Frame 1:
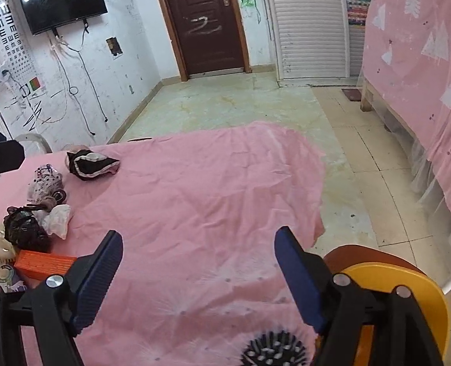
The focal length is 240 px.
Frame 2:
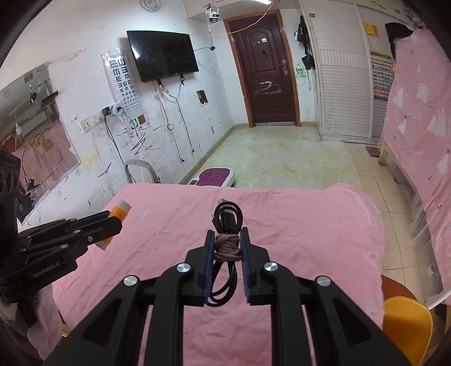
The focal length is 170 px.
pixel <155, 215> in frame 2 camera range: 0.3 meters
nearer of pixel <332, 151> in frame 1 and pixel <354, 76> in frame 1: pixel <332, 151> in frame 1
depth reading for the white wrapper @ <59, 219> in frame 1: 0.2 meters
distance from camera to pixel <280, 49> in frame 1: 2.0 meters
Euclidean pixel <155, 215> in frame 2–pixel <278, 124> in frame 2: 2.9 meters
